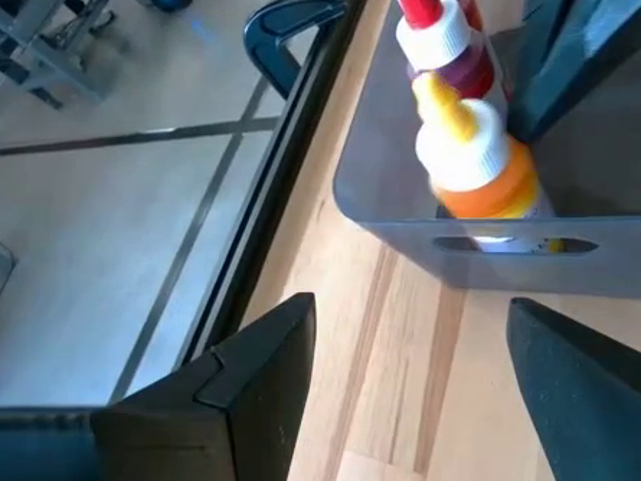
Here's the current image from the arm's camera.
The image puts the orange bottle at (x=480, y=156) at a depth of 14cm.
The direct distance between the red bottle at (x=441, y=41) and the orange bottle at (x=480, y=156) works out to 6cm.
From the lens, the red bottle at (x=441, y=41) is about 18cm away.
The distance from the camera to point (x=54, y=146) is 313cm.
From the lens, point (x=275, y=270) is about 31cm away.
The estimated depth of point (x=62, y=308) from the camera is 210cm.
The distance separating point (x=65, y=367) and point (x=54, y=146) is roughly 178cm.
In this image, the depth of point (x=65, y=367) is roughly 189cm.
